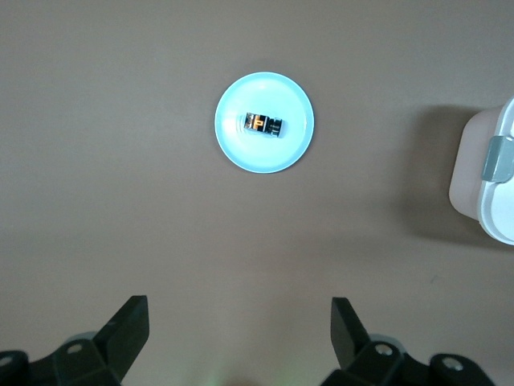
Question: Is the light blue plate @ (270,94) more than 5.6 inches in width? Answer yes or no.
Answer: yes

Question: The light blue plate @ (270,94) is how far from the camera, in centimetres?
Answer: about 58.5 centimetres

